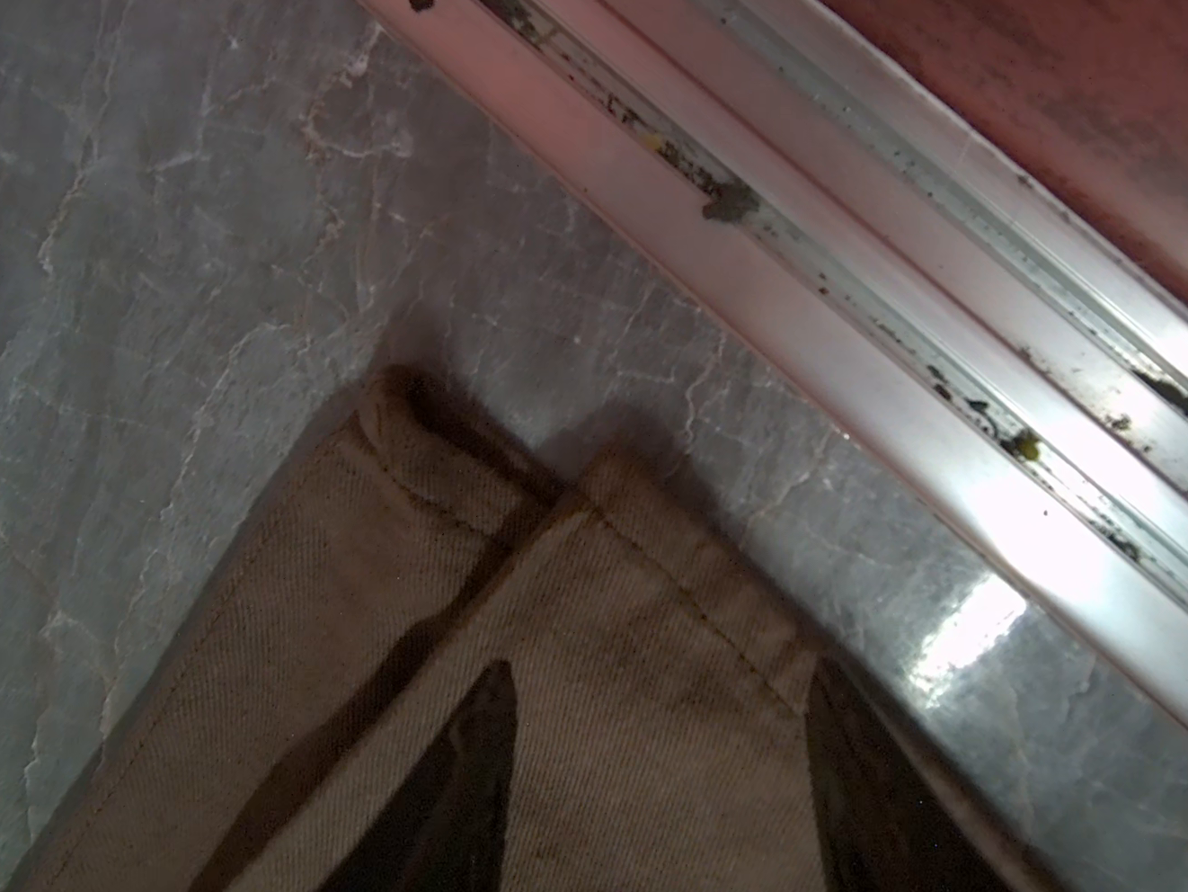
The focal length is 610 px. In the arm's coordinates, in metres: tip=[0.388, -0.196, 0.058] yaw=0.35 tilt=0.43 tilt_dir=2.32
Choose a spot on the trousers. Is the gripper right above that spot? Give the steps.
Trousers: pixel (595, 607)
Going straight down, the gripper lands at: (678, 587)
Offset right in the picture ≈ -0.019 m
Offset up in the picture ≈ -0.005 m
Picture right, in the arm's axes = (cos(yaw), sin(yaw)) = (cos(0.35), sin(0.35)) = (0.939, 0.343)
Picture up, in the arm's axes = (-sin(yaw), cos(yaw)) = (-0.343, 0.939)
Move = offset right × picture right + offset up × picture up = -0.019 × (0.939, 0.343) + (-0.005) × (-0.343, 0.939) = (-0.016, -0.011) m
Target = tip + move = (0.388, -0.196) + (-0.016, -0.011) = (0.372, -0.207) m
Distance to move = √((-0.016)² + (-0.011)²) = 0.019 m
Lined up (within 0.02 m)? 0.019 < 0.02, so yes
